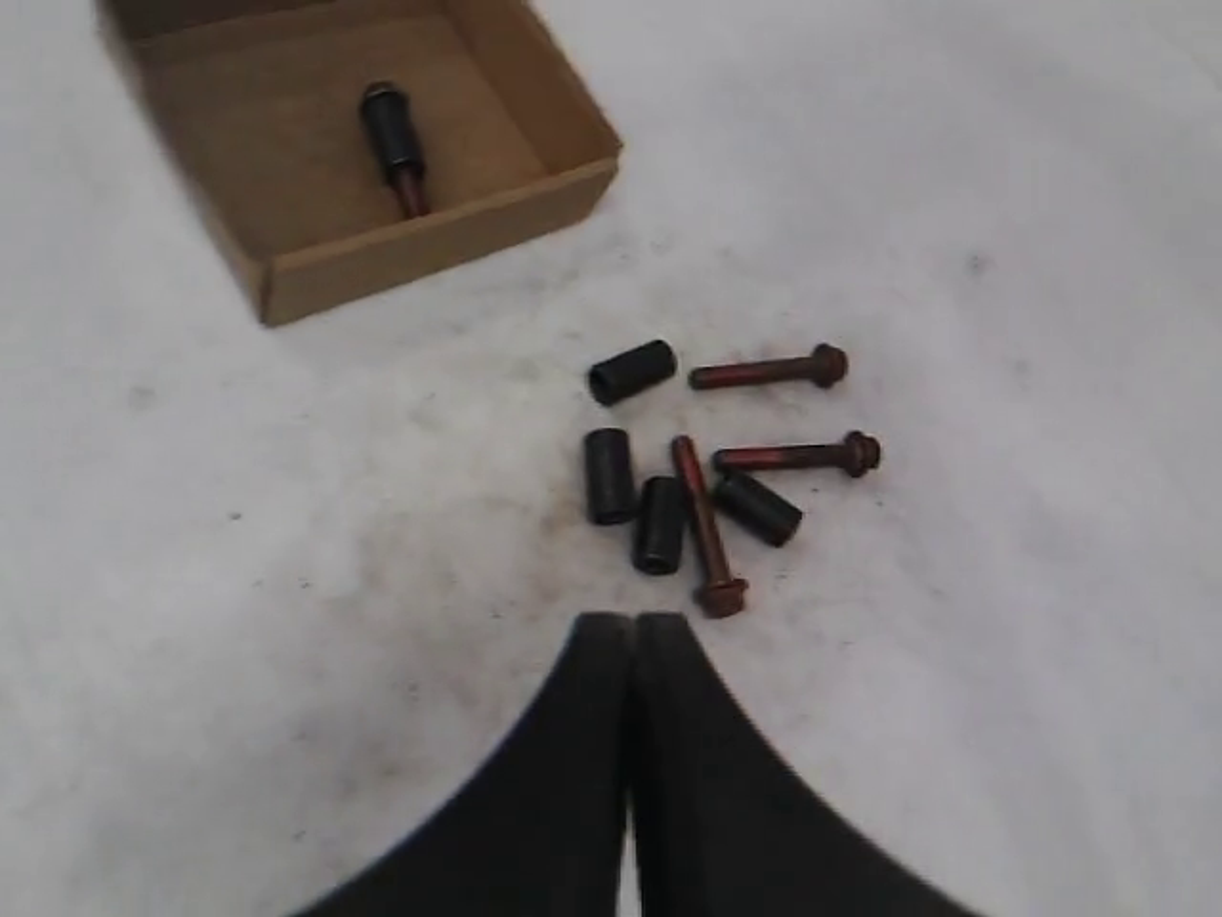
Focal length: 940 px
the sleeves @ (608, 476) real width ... 0.7 in
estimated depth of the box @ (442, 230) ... 13.9 in
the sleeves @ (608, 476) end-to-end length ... 1.4 in
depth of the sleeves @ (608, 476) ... 13.7 in
